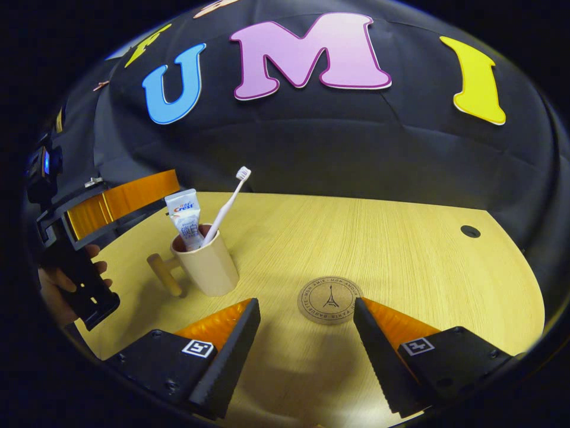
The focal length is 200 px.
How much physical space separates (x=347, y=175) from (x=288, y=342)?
1.431 ft

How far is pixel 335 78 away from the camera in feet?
0.982

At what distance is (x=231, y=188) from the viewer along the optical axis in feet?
2.123

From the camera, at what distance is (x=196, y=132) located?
0.508 meters

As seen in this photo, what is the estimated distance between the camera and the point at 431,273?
0.224m

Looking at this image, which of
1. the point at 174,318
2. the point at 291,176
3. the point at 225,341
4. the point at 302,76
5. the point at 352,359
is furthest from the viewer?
the point at 291,176

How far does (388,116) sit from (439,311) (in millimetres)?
423

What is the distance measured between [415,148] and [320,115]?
0.237 metres

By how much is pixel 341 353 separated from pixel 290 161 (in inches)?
19.02

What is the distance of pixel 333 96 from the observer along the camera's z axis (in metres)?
0.332

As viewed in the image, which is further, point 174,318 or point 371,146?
point 371,146

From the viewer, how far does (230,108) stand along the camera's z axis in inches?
16.64

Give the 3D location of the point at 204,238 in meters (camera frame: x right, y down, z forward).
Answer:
(-0.117, 0.038, 0.258)

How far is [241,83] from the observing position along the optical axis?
0.361 m

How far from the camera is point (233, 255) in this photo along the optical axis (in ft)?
1.155

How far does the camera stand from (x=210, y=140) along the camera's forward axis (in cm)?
51.8

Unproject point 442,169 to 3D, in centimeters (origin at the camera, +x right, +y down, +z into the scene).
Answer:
(38.0, -13.0, 34.2)

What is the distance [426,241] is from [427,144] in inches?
9.90

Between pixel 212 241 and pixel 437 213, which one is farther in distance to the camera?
pixel 437 213

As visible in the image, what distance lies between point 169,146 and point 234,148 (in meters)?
0.298

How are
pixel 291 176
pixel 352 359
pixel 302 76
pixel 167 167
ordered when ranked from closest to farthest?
pixel 352 359 < pixel 302 76 < pixel 291 176 < pixel 167 167

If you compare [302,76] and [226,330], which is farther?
[302,76]

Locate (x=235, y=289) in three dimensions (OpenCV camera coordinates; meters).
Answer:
(-0.080, 0.131, 0.271)
